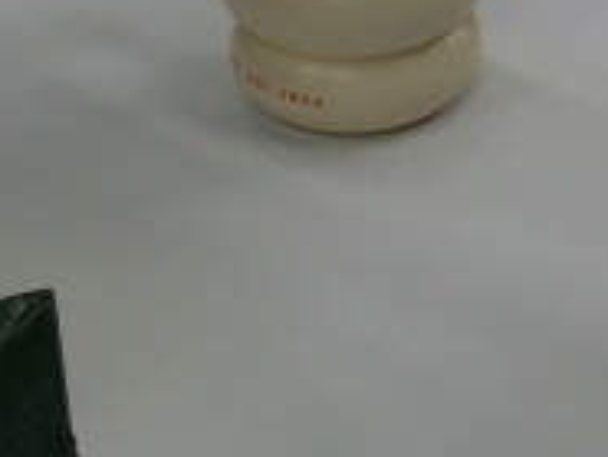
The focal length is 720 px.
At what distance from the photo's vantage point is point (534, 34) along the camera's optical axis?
1.101ft

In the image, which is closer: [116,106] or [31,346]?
[31,346]

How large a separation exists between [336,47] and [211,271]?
0.296 ft

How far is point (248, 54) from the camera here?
281mm

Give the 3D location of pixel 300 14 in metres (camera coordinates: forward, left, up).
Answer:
(0.249, 0.001, 0.073)

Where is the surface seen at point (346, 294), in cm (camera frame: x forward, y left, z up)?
(22.2, -1.3, -2.1)

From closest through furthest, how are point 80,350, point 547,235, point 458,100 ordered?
1. point 80,350
2. point 547,235
3. point 458,100

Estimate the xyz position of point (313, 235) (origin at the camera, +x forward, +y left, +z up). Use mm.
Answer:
(243, -4, -2)

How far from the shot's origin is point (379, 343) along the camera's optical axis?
8.11 inches

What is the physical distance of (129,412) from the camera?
0.640 ft

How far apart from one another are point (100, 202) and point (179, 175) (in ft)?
0.100

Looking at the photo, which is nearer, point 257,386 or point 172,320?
point 257,386

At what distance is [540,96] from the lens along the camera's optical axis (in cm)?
29.6

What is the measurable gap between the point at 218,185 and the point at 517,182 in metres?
0.109

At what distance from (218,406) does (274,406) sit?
15 mm

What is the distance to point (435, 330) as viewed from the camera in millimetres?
208

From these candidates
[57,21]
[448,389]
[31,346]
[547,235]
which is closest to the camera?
[31,346]

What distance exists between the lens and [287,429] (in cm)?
18.7

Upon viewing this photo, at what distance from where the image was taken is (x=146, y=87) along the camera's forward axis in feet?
1.067

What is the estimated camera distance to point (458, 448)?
0.178 meters

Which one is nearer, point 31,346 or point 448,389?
point 31,346

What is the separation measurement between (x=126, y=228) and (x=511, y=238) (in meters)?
0.132

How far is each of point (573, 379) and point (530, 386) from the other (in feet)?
0.039
